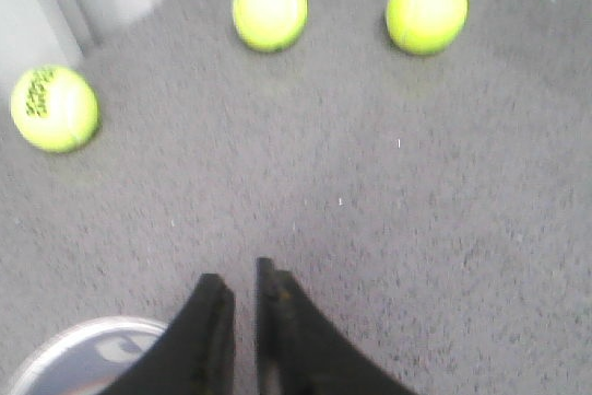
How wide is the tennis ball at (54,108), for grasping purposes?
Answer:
7.3 cm
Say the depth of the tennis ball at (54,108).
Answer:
44.0 cm
